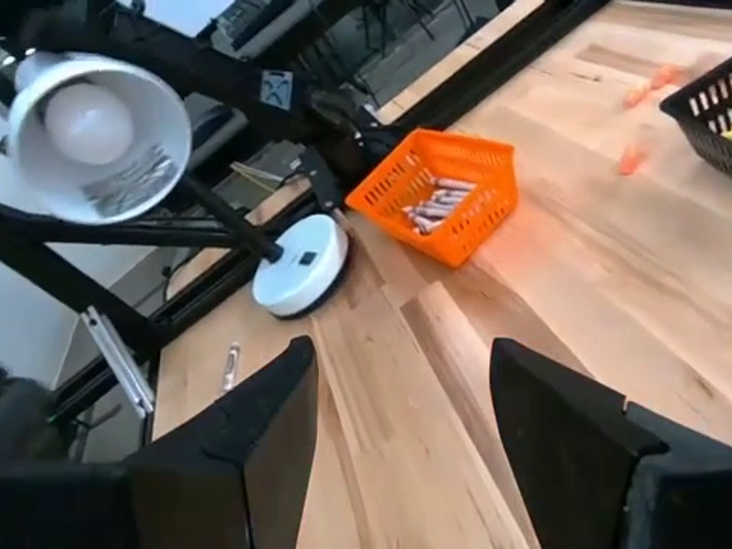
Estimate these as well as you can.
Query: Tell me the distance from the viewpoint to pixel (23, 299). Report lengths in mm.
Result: Depth: 2901 mm.
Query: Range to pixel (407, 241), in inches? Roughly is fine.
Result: About 18 in from the camera.
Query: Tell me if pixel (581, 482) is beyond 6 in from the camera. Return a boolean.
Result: false
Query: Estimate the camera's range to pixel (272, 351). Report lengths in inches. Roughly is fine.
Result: I'd estimate 20 in.
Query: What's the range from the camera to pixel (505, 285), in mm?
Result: I'd estimate 398 mm.
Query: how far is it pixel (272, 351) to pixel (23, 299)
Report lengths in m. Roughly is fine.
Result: Around 3.07 m.
